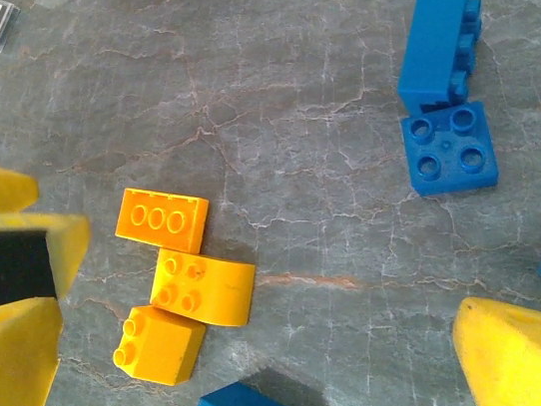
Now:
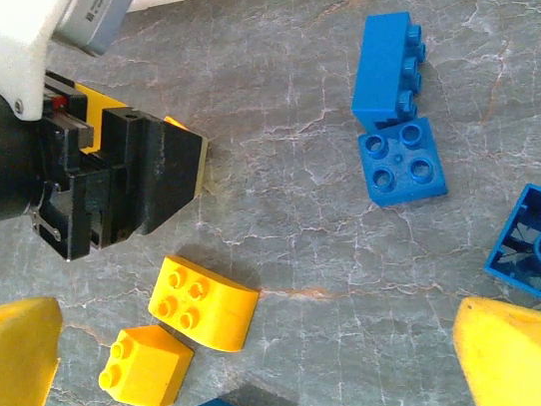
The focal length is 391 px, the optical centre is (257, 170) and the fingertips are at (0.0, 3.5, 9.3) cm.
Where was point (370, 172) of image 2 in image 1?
[415, 158]
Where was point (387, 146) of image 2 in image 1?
[435, 131]
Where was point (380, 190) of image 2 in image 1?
[425, 178]
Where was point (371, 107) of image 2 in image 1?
[420, 88]
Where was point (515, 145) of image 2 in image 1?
out of view
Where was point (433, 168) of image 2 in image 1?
[486, 157]
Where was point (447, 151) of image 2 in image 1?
[499, 139]
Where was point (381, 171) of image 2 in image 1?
[427, 158]
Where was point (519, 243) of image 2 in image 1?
out of view
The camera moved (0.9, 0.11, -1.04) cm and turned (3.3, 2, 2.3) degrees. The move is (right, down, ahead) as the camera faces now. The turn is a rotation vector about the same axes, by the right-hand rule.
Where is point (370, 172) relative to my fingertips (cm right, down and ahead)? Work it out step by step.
In image 1: (415, 158)
Lens distortion: small
Without the rotation = (415, 158) rotated by (-3.3, -2, -2.3) degrees = (399, 175)
Parallax in x = 399 - 370 = 29 px
Pixels from centre = 399 - 257 = 142 px
Depth = (focal length * move right - pixels from centre * move ahead) / parallax = (391 * 0.9 - 142 * (-1.04)) / 29 = (351.9 - (-147.68)) / 29 = 499.58 / 29 = 17.2 cm
Right of the camera = (x - centre x) * depth / focal length = (370 - 257) * 17.2 / 391 = 5.0 cm
Down from the camera = (y - centre y) * depth / focal length = (172 - 170) * 17.2 / 391 = 0.1 cm
Offset = (right, down, depth) - fingertips = (5.0, 0.1, 17.2) - (0.0, 3.5, 9.3) = (5.0, -3.4, 7.9) cm
Would closing now pinch that exact spot? no
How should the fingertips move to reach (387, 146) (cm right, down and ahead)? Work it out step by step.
In image 1: (435, 131)
Lens distortion: small
Without the rotation = (435, 131) rotated by (-3.3, -2, -2.3) degrees = (417, 147)
Parallax in x = 417 - 387 = 30 px
Pixels from centre = 417 - 257 = 160 px
Depth = (focal length * move right - pixels from centre * move ahead) / parallax = (391 * 0.9 - 160 * (-1.04)) / 30 = (351.9 - (-166.4)) / 30 = 518.3 / 30 = 17.3 cm
Right of the camera = (x - centre x) * depth / focal length = (387 - 257) * 17.3 / 391 = 5.8 cm
Down from the camera = (y - centre y) * depth / focal length = (146 - 170) * 17.3 / 391 = -1.1 cm
Offset = (right, down, depth) - fingertips = (5.8, -1.1, 17.3) - (0.0, 3.5, 9.3) = (5.8, -4.6, 8.0) cm
Would closing now pinch that exact spot? no
